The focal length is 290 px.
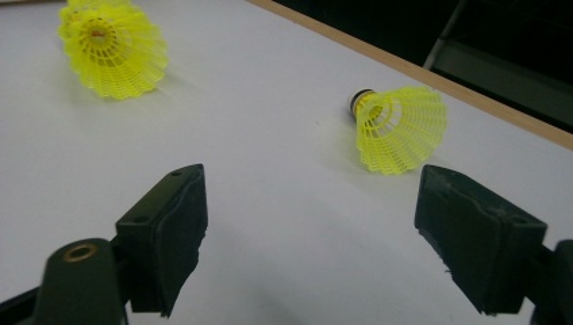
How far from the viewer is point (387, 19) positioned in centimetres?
146.5

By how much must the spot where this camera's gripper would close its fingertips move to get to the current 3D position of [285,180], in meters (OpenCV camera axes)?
(-0.009, 0.005, 0.078)

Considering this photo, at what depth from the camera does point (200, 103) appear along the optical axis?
0.233 metres

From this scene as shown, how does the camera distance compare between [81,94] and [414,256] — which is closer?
[414,256]

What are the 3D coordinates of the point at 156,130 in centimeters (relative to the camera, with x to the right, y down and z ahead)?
(-8.9, -2.2, 20.1)

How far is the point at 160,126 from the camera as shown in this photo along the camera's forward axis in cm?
20.5

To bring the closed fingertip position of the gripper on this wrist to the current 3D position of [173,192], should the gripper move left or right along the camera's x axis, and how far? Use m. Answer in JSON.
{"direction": "left", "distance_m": 0.038}

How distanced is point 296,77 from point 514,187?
0.206 metres

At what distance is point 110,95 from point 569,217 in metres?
0.351

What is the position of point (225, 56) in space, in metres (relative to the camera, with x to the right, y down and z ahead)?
(-0.061, -0.107, 0.295)

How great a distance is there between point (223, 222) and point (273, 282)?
0.042 meters

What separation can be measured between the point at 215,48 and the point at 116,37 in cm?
9.8

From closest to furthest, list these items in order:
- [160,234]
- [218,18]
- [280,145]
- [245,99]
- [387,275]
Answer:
[160,234] < [387,275] < [280,145] < [245,99] < [218,18]

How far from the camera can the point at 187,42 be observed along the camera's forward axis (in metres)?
0.301

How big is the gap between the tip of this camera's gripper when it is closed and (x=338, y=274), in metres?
0.066

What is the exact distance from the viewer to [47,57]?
24.0 cm

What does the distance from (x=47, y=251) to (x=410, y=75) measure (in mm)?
400

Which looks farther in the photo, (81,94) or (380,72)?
(380,72)

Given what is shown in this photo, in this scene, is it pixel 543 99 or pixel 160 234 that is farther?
pixel 543 99

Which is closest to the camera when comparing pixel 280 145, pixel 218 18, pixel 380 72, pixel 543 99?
pixel 280 145

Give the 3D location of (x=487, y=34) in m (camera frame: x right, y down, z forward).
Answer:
(0.902, -0.573, 1.307)

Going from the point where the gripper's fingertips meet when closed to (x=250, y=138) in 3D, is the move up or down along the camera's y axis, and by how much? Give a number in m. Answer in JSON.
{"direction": "up", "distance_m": 0.024}

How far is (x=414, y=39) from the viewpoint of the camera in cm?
146.2

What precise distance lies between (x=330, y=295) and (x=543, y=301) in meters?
0.093

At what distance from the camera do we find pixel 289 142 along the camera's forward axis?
217 millimetres

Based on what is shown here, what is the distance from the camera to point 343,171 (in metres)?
0.206

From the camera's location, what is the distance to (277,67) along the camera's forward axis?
0.979 feet
